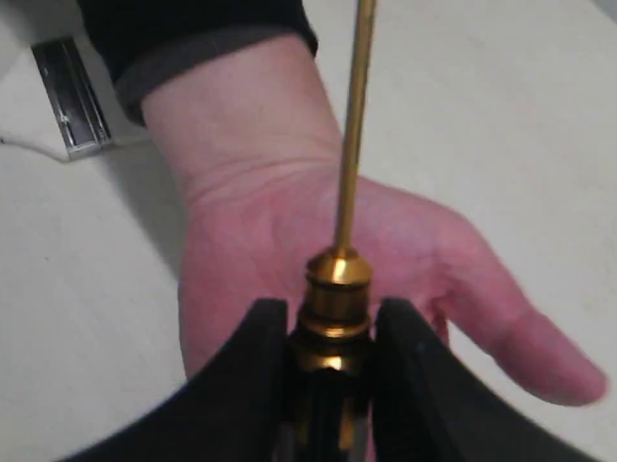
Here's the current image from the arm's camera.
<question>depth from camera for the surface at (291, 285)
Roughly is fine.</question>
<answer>18 cm</answer>
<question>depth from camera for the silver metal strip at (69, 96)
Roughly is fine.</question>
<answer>41 cm</answer>
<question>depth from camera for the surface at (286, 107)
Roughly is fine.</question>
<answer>21 cm</answer>
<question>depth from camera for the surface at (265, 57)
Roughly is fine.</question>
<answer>21 cm</answer>
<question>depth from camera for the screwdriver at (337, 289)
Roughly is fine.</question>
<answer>10 cm</answer>
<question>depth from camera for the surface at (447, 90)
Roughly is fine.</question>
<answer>45 cm</answer>
